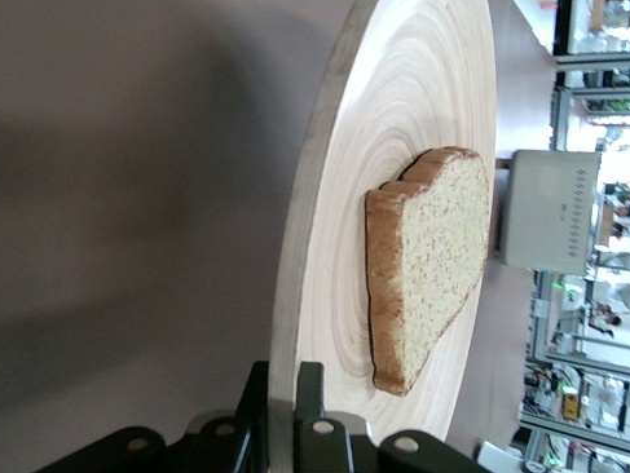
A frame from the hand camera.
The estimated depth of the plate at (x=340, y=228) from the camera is 0.22 m.
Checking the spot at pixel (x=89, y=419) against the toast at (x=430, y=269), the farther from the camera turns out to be the toast at (x=430, y=269).
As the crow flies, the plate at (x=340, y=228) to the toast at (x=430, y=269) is 0.08 m.
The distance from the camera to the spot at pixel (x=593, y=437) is 1.59 m.
